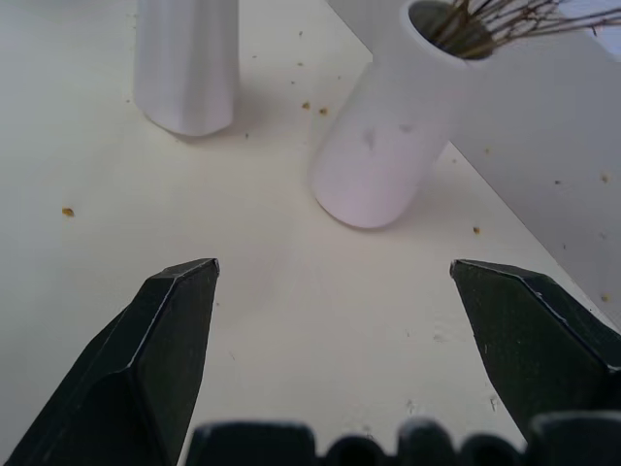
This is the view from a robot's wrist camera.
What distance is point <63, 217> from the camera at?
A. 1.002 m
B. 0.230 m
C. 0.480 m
B.

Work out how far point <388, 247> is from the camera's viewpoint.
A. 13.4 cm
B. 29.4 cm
B.

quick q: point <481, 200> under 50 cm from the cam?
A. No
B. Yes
B.

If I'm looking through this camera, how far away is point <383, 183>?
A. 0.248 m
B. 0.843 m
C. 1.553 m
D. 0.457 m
A.

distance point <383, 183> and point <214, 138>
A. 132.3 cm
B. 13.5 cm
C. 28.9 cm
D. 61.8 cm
B.

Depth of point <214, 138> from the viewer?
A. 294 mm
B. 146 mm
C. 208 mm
A.

